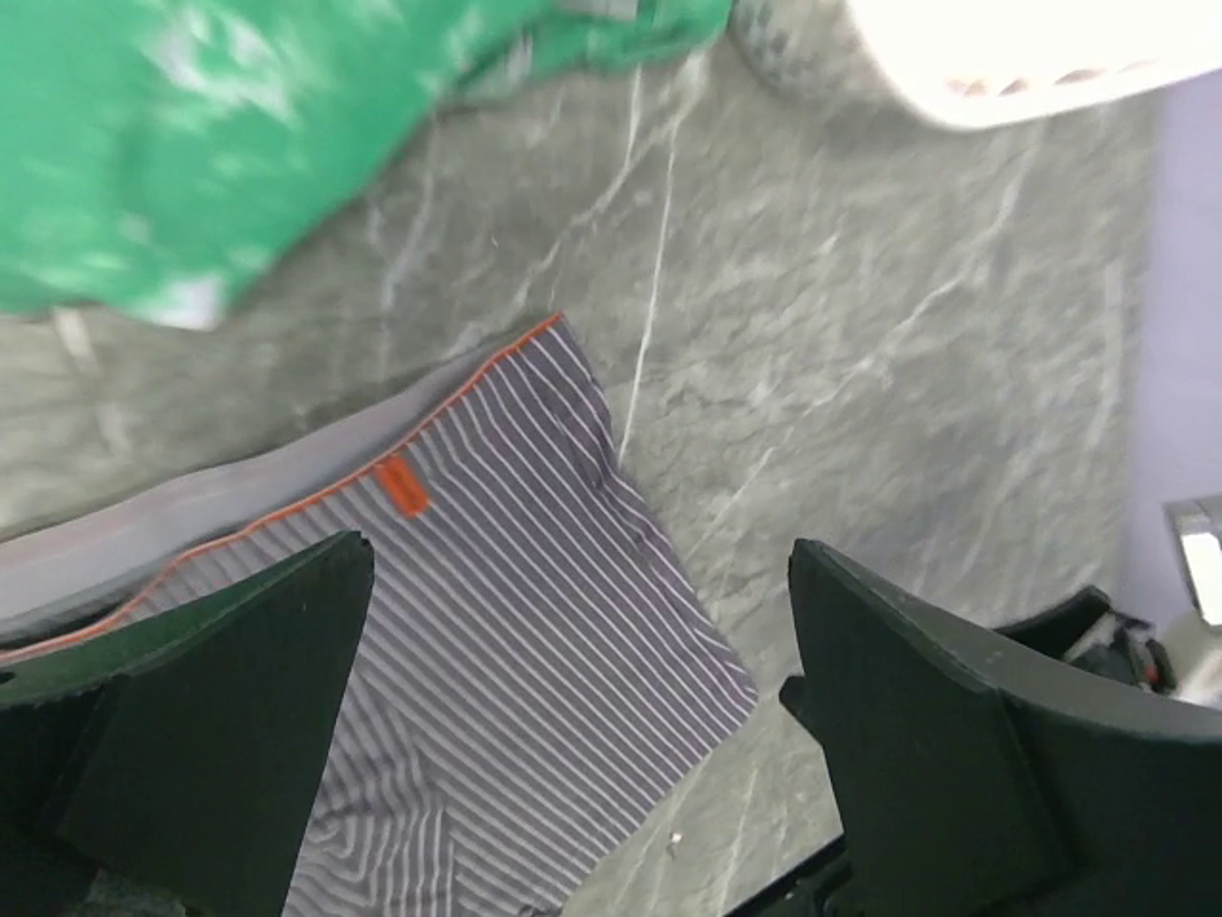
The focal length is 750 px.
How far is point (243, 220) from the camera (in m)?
0.199
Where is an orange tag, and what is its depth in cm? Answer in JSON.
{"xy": [392, 472], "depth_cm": 26.7}
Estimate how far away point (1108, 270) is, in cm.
48.0
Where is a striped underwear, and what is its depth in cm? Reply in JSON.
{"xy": [545, 677], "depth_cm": 32.2}
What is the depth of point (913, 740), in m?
0.090
